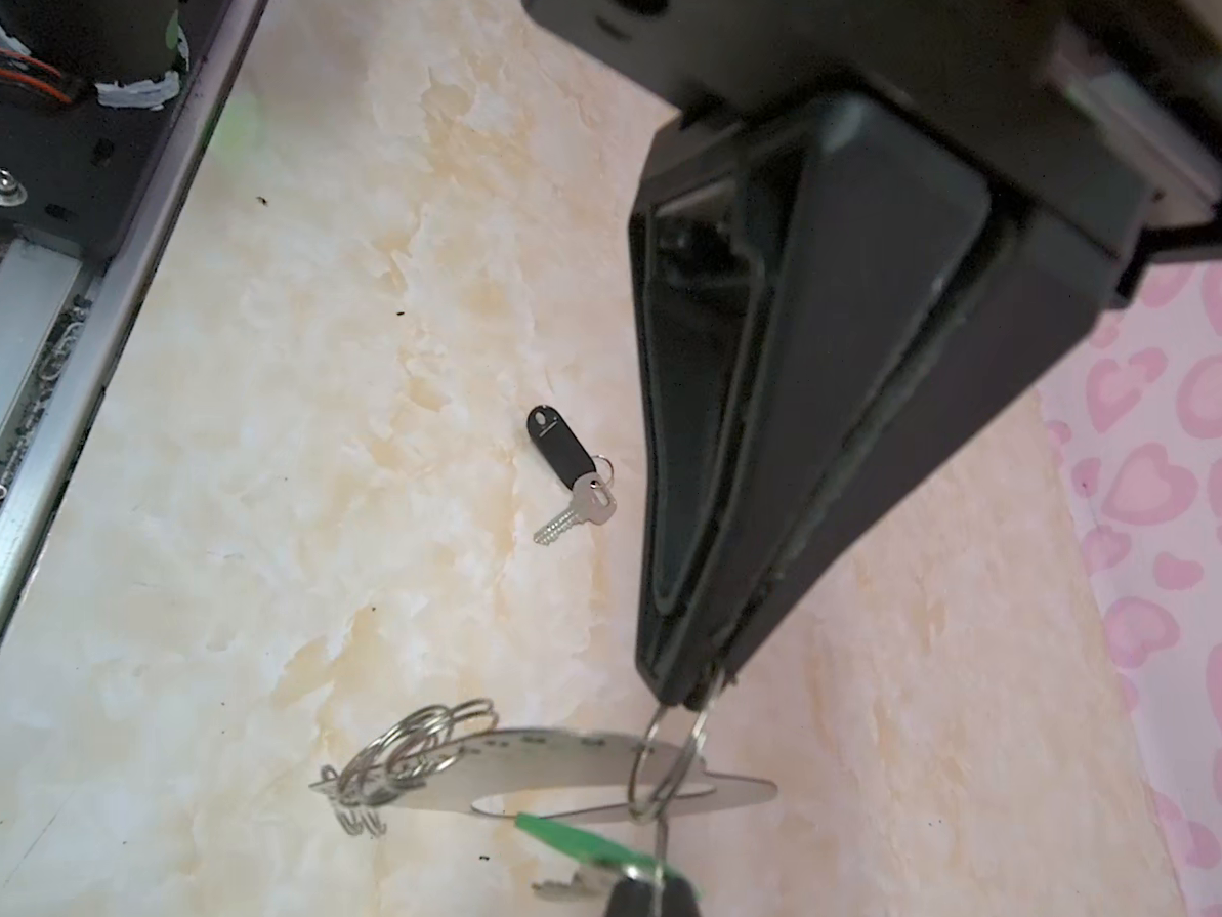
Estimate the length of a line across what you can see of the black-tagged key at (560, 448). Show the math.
Actual size ≈ 4.2 cm
Endpoints: (532, 409), (582, 477)
Apparent size = √((582 - 532)² + (477 - 409)²) = 84 px
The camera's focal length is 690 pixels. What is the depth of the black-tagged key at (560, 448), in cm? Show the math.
Depth = focal length · actual size / apparent size = 690 · 4.2 / 84 = 34.5 cm
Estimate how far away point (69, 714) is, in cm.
22.4
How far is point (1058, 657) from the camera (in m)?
0.55
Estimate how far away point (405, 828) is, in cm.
26.2
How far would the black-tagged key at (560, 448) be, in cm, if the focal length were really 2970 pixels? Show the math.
Depth = focal length · actual size / apparent size = 2970 · 4.2 / 84 = 148.5 cm
